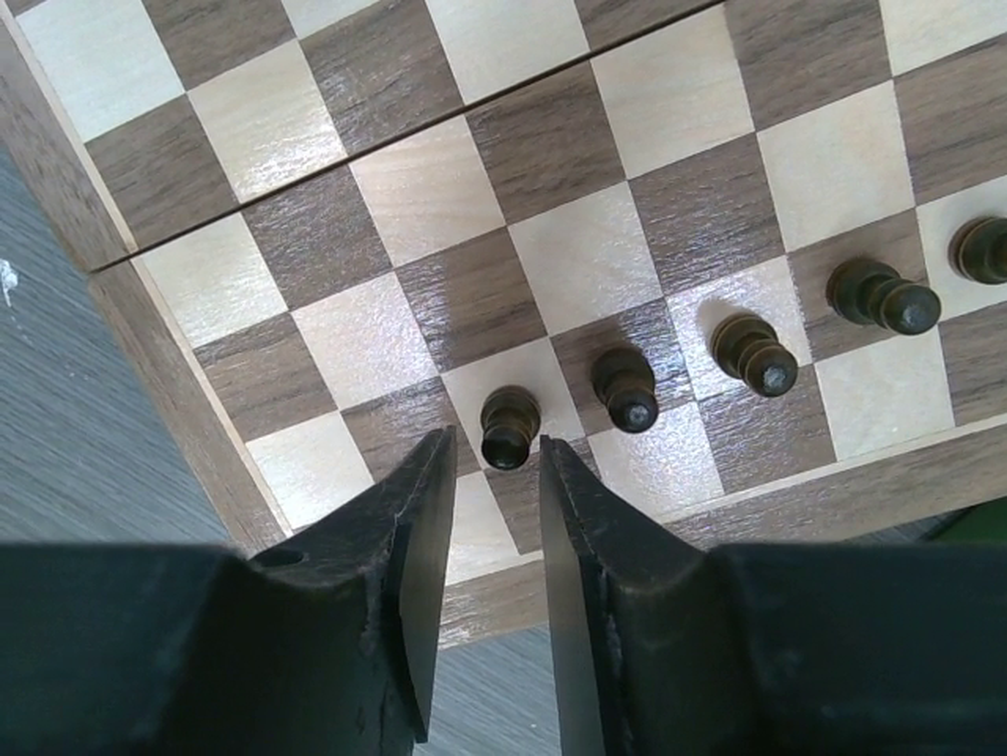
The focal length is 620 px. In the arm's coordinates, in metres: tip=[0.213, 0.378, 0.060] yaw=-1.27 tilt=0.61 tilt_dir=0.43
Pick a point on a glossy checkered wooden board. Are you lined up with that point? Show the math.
Glossy checkered wooden board: at (200, 103)
Spot straight below the gripper: (494, 451)
Offset right in the picture ≈ -0.072 m
Offset up in the picture ≈ 0.081 m
Picture right, in the arm's axes = (cos(yaw), sin(yaw)) = (cos(-1.27), sin(-1.27)) = (0.296, -0.955)
Picture up, in the arm's axes = (-sin(yaw), cos(yaw)) = (0.955, 0.296)
Move = offset right * picture right + offset up * picture up = -0.072 * (0.296, -0.955) + 0.081 * (0.955, 0.296) = (0.056, 0.093) m
Goal = tip + move = (0.213, 0.378) + (0.056, 0.093) = (0.269, 0.471) m
Length of the move = sqrt(0.056^2 + 0.093^2) = 0.109 m
Lined up (within 0.02 m)? 0.109 >= 0.02, so no
